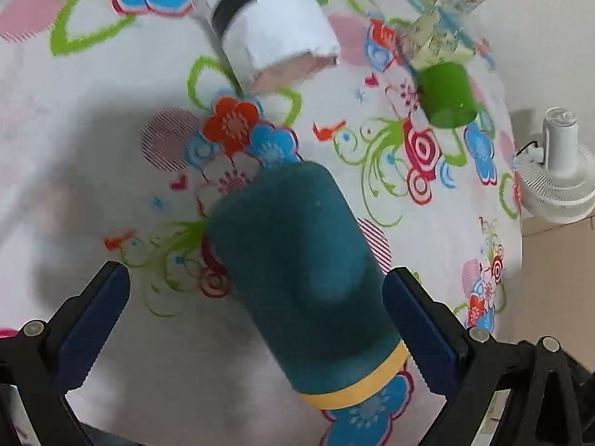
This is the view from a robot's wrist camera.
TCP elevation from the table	29 millimeters.
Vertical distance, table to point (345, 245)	56 millimeters.
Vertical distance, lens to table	157 millimeters.
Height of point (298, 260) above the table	50 millimeters.
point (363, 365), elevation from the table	58 millimeters.
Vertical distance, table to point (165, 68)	0 millimeters.
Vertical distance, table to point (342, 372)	54 millimeters.
